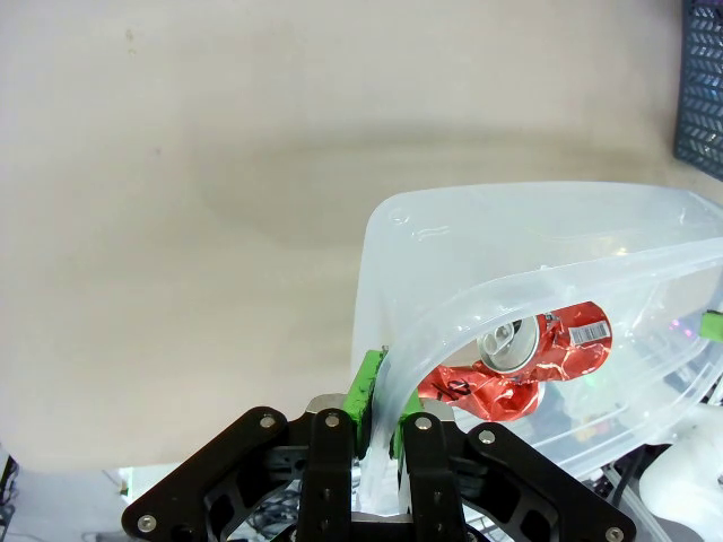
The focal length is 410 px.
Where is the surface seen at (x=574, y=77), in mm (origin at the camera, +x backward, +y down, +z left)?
(-321, -190, -203)

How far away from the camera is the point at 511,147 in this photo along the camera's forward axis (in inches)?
13.38

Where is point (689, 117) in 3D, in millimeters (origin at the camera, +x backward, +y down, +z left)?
(-351, -191, -395)

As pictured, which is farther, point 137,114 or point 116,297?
point 116,297

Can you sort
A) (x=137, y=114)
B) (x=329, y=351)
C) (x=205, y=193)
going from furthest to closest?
(x=329, y=351)
(x=205, y=193)
(x=137, y=114)

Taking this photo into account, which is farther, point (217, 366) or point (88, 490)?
point (88, 490)

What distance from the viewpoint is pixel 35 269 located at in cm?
27.1

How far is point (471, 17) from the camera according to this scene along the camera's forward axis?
27.5cm

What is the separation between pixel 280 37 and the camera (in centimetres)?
25.2

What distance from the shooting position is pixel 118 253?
29.0cm

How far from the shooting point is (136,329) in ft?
1.063

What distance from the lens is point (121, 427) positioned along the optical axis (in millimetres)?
369

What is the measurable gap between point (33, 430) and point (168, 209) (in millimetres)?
331

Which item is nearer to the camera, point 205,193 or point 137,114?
point 137,114

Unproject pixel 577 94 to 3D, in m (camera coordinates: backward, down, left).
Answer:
(-0.330, -0.177, -0.209)

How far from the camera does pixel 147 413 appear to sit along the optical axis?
369 millimetres

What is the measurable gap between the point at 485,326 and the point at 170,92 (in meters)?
0.260

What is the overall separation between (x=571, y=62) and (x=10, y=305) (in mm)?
567

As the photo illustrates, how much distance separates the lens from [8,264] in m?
0.260

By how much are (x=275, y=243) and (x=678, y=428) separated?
27.64 inches

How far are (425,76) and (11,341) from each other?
0.446 metres

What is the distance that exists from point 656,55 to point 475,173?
0.288 m

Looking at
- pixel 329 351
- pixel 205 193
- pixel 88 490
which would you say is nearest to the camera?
pixel 205 193
